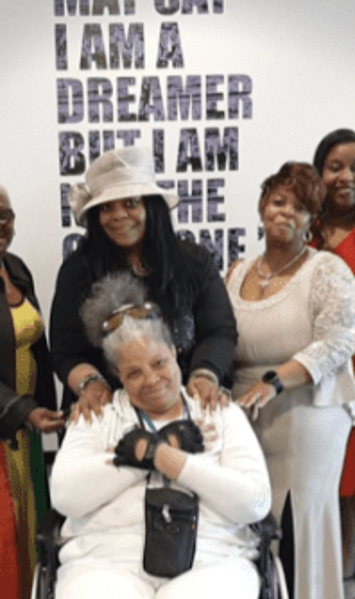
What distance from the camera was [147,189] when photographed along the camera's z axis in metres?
2.72

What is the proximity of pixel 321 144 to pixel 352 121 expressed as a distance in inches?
22.3

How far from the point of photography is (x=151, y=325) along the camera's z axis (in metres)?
2.56

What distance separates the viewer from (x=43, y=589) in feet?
8.13

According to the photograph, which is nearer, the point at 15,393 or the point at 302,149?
the point at 15,393

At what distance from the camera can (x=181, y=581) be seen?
244cm

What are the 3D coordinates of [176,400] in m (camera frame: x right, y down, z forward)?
(0.00, 0.26, 2.61)

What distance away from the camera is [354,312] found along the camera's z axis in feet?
9.32

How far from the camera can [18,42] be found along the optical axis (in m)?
3.49

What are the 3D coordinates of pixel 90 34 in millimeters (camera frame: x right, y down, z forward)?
(-300, -911, 3535)

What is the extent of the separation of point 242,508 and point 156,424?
30 centimetres

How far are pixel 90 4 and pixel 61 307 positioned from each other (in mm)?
1217

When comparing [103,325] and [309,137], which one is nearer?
[103,325]

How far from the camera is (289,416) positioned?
2885 millimetres

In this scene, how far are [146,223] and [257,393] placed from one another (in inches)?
21.5

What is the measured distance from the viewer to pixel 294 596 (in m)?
2.97

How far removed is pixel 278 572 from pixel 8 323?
3.42ft

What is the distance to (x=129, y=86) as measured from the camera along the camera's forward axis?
3.59 meters

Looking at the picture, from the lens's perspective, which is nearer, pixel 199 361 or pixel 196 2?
pixel 199 361

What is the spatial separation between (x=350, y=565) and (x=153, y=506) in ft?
4.69

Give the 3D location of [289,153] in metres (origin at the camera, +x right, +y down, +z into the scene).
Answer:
(0.40, -0.53, 3.73)
